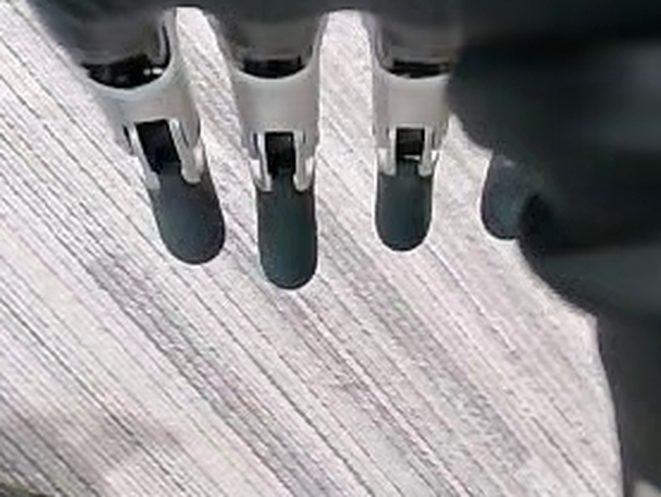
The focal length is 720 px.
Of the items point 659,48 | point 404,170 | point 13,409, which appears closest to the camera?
point 659,48

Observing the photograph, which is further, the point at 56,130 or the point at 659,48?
the point at 56,130

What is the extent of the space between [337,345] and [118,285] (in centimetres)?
15.7

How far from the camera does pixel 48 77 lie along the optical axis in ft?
1.655

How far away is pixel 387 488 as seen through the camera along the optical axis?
1.647ft

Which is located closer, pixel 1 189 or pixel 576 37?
pixel 576 37

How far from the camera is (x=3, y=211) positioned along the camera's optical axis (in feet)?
1.544

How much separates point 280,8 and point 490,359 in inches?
19.90

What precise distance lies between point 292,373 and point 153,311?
0.104 m

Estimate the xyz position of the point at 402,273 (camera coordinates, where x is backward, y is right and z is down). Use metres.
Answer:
(-0.551, 0.055, 0.020)

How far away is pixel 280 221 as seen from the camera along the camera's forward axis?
0.514ft

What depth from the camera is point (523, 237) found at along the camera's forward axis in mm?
66

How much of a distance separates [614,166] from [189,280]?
46.2 cm

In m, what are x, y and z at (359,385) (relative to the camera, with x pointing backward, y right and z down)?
(-0.516, 0.021, 0.100)

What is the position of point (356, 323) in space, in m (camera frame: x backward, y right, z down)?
(-0.528, 0.020, 0.055)

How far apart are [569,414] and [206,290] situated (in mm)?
309

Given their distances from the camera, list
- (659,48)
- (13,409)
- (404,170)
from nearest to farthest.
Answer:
(659,48) < (404,170) < (13,409)

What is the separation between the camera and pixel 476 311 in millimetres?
565

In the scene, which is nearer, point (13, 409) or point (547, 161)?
point (547, 161)

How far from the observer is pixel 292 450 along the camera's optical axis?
48.6cm

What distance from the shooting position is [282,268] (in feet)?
0.544

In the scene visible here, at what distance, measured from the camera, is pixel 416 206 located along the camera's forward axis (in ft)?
0.573

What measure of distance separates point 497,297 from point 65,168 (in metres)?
0.332
